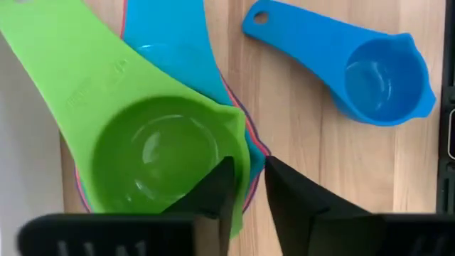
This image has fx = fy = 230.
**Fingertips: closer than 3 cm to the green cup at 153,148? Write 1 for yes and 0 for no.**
0

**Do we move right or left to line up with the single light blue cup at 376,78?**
right

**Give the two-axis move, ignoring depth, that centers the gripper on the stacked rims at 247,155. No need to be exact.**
left: 0 cm, then up: 1 cm

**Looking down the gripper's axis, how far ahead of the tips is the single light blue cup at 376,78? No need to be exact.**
8 cm

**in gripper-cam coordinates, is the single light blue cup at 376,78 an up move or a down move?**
up

